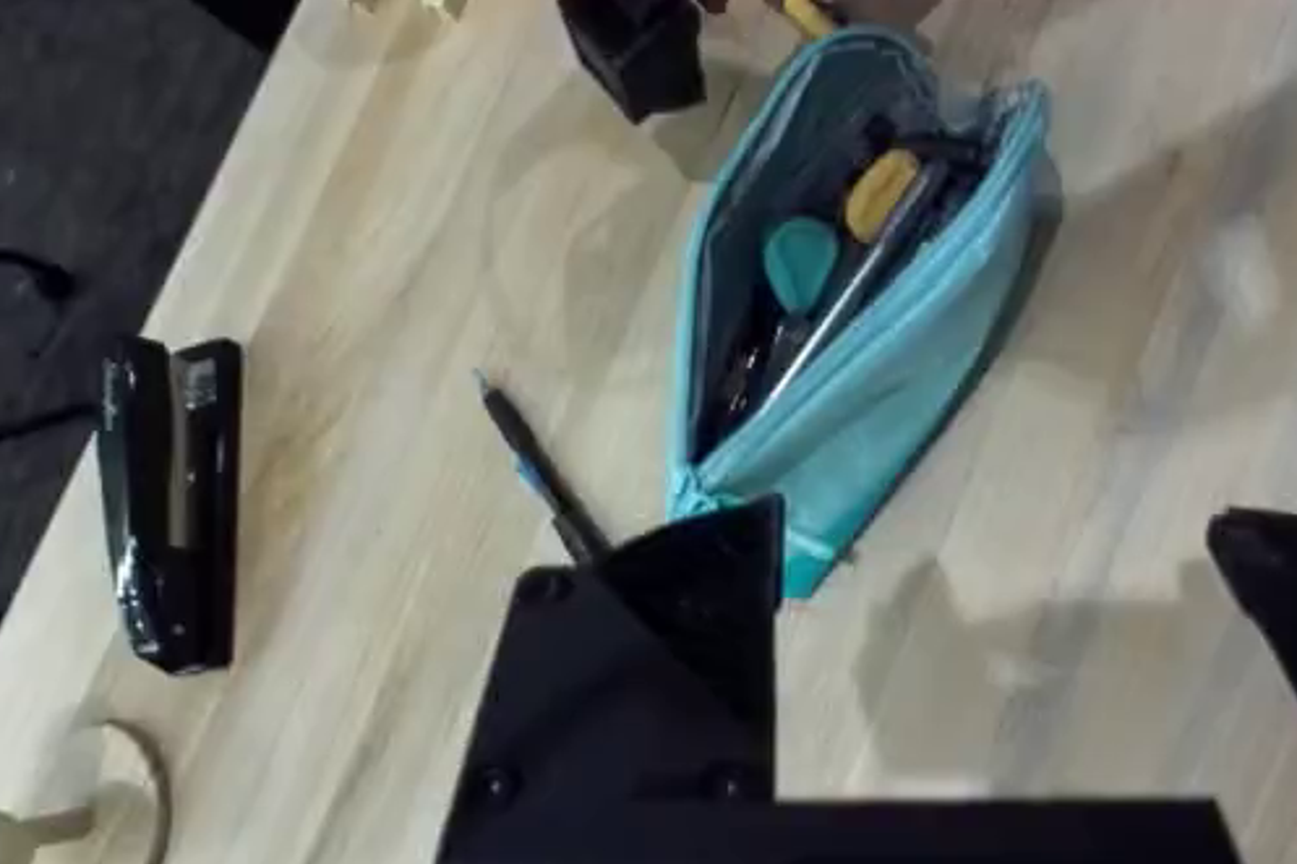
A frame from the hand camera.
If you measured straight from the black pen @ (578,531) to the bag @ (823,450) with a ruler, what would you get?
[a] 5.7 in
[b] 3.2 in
[a] 5.7 in
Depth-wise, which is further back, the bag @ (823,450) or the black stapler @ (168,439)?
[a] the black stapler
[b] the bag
[a] the black stapler
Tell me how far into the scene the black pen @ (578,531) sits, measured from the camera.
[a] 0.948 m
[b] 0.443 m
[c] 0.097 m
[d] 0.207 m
[b] 0.443 m
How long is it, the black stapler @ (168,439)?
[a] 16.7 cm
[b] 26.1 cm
[a] 16.7 cm
